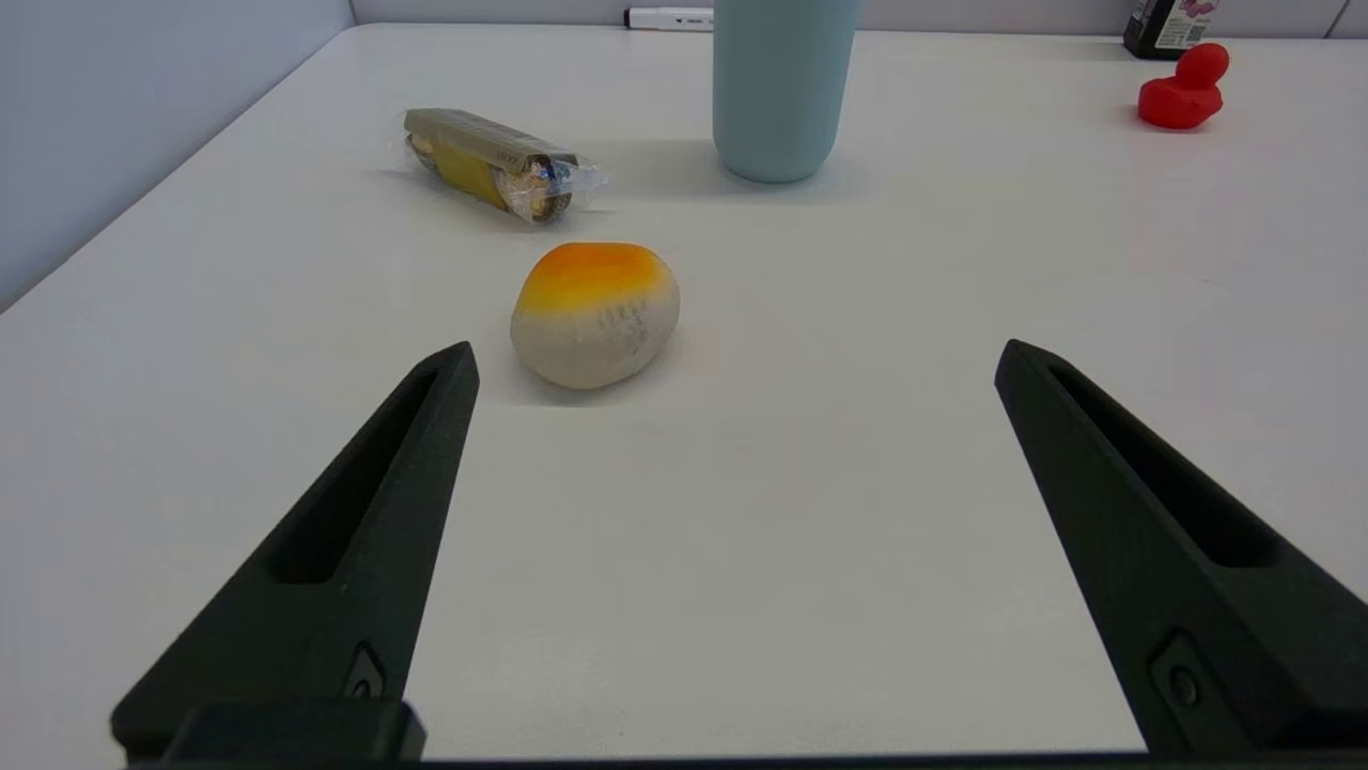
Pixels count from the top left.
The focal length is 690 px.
A grasp on the orange-and-white oval squishy bun requires a jaw opening of about 0.060m.
Between the orange-and-white oval squishy bun and the pale blue plastic cup, the more distant from the lens is the pale blue plastic cup.
